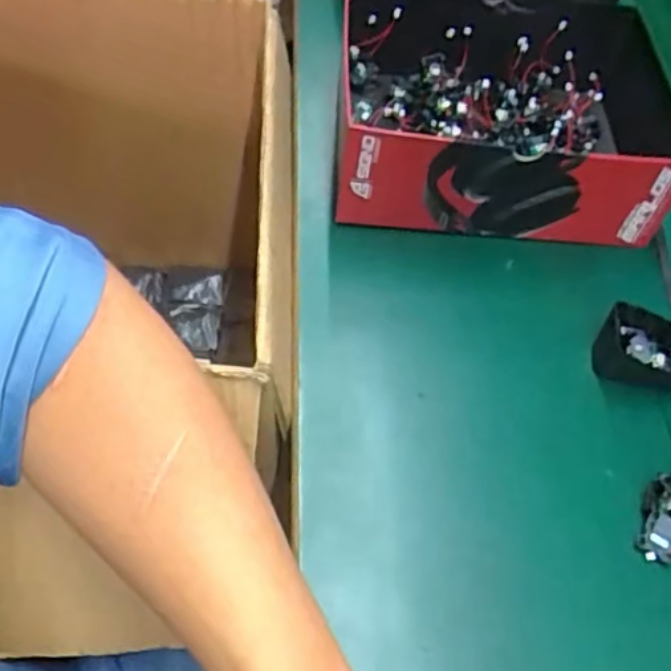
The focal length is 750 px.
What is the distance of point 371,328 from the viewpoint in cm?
50.4

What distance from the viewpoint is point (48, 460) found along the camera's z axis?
1.104ft

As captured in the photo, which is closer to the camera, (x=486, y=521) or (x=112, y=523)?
(x=112, y=523)

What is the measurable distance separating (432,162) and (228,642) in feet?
1.022

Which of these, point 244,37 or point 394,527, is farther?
point 244,37

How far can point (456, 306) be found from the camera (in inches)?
20.09

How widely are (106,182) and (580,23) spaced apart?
460mm

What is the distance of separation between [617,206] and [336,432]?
0.824 feet

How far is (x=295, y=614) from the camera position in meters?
0.338

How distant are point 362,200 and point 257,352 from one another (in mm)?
163

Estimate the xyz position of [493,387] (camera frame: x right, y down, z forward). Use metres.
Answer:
(0.103, 0.034, 0.481)

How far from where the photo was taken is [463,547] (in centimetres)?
42.3

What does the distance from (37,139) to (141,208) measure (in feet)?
0.377

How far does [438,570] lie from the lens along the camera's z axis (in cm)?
41.4

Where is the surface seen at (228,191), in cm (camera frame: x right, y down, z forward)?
(-10.8, -14.6, 75.7)

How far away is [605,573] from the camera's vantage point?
1.357 ft

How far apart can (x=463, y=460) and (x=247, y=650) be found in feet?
0.602

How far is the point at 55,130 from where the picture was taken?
693 mm

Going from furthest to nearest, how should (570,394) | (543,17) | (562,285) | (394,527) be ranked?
1. (543,17)
2. (562,285)
3. (570,394)
4. (394,527)

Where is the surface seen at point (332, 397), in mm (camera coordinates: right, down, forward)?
(-2, 39, 474)

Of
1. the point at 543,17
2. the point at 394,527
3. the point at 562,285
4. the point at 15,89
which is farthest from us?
the point at 15,89

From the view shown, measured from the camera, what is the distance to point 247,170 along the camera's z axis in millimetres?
742

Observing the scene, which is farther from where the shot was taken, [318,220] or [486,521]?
[318,220]
